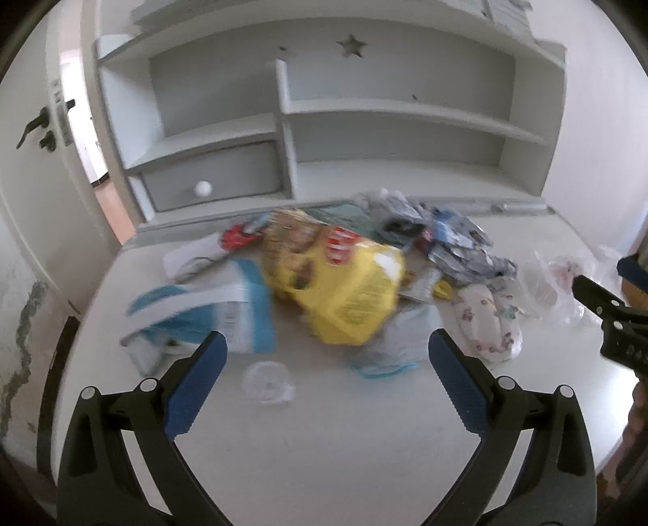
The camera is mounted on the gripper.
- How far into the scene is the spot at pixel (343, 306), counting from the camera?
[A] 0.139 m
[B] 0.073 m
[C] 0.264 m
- A
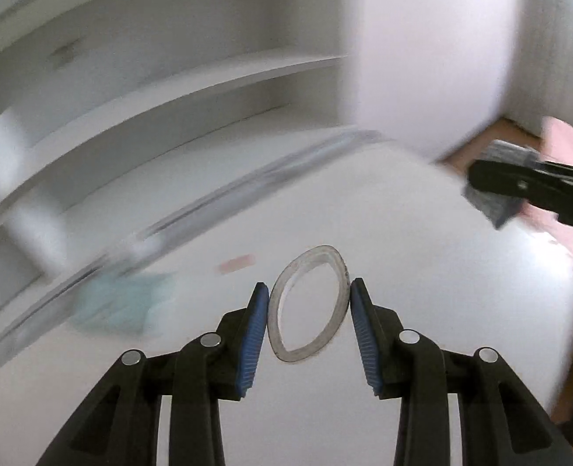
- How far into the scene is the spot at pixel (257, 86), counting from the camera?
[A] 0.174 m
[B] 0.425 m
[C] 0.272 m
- B
